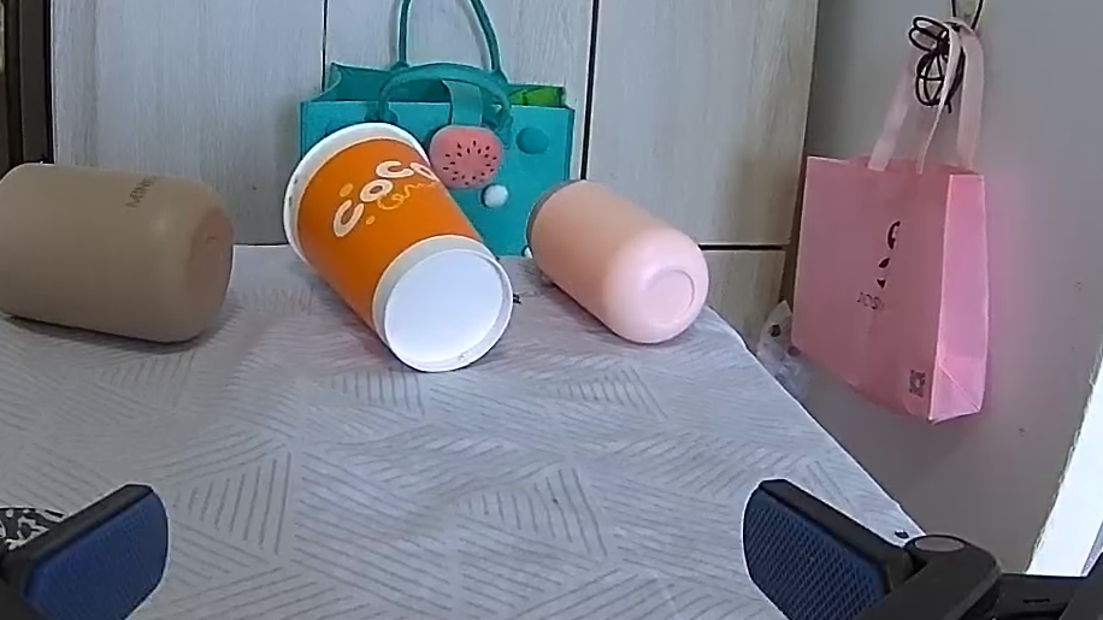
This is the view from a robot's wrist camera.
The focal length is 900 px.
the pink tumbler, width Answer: ~5.7 cm
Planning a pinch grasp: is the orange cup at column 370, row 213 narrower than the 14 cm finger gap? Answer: Yes
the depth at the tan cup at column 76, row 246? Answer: ~36.6 cm
